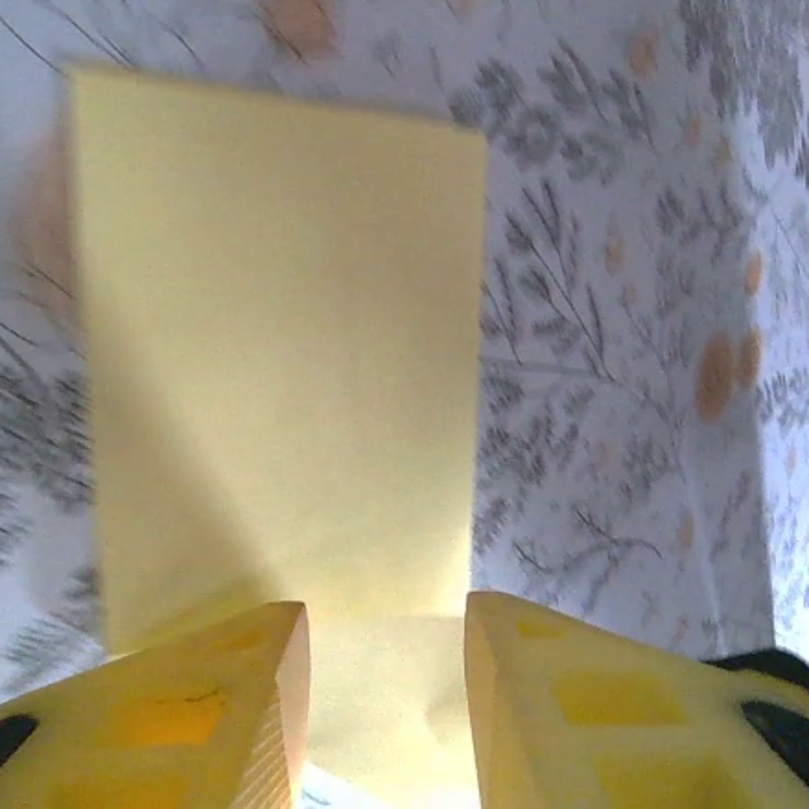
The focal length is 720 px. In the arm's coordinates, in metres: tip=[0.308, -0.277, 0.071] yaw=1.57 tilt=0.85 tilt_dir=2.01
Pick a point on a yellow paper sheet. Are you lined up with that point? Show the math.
Yellow paper sheet: at (281, 257)
Going straight down, the gripper lands at: (175, 532)
Error right in the picture ≈ 0.024 m
Error up in the picture ≈ 0.050 m
Picture right, in the arm's axes = (cos(yaw), sin(yaw)) = (cos(1.57), sin(1.57)) = (0.001, 1.000)
Picture up, in the arm's axes = (-sin(yaw), cos(yaw)) = (-1.000, 0.001)
Move = error right × picture right + error up × picture up = 0.024 × (0.001, 1.000) + 0.050 × (-1.000, 0.001) = (-0.050, 0.024) m
Target = tip + move = (0.308, -0.277) + (-0.050, 0.024) = (0.258, -0.253) m
Distance to move = √((-0.050)² + 0.024²) = 0.055 m
Lined up (within 0.02 m)? 0.055 ≥ 0.02, so no
